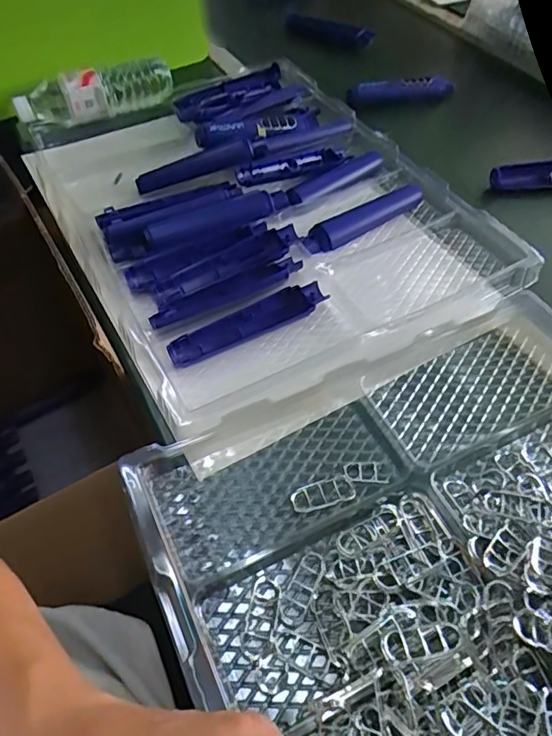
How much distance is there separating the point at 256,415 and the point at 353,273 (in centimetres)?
21.6

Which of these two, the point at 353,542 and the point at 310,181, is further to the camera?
the point at 310,181

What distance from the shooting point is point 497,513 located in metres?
0.395

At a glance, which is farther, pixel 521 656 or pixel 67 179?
pixel 67 179

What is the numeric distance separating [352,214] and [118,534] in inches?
17.97

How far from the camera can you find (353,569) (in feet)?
1.252

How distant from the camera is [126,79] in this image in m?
0.760

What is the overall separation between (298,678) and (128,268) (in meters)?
0.411

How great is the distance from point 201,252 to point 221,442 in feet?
0.751

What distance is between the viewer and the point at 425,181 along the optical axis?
662 millimetres

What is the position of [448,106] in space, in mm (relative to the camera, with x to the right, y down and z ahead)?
(351, -532, 1075)

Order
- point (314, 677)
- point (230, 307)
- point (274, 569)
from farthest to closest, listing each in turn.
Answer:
point (230, 307), point (274, 569), point (314, 677)

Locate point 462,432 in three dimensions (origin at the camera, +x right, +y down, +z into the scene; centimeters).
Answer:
(16.5, 5.7, 46.6)

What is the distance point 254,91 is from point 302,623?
714mm

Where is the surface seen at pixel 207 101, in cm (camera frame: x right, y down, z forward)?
(-9.8, -38.1, 75.3)

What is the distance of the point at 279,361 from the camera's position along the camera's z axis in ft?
1.681

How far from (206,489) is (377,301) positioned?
260 millimetres

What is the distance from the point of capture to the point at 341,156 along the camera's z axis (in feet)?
2.309

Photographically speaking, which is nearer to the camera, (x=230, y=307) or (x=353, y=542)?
(x=353, y=542)

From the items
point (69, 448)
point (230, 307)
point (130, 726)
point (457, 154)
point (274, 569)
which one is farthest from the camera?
point (457, 154)

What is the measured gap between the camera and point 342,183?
0.676 meters

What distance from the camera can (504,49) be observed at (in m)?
0.911

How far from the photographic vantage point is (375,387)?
1.597ft
